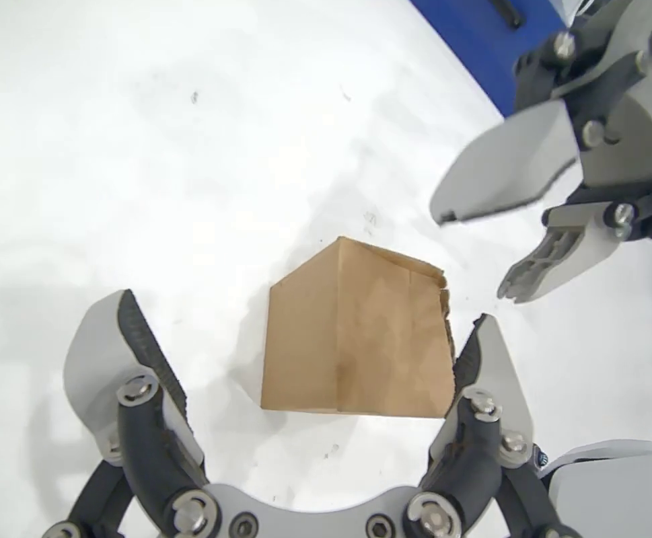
the carton near 357,340 distance from viewpoint (mm) = 141
point 277,397 depth (mm) = 167
farther from lens, point 119,393 or point 26,101 = point 26,101
farthest of point 167,353 and point 318,427 = point 318,427
depth of point 90,171 (mm) = 178
point 44,280 observed depth (mm) = 148
